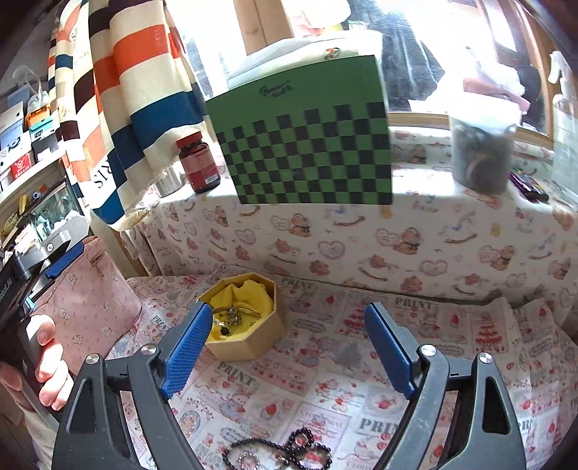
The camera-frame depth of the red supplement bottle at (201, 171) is 13.1 inches.
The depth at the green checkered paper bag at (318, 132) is 6.7 inches.
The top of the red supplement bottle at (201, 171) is 9.2 inches above the table.
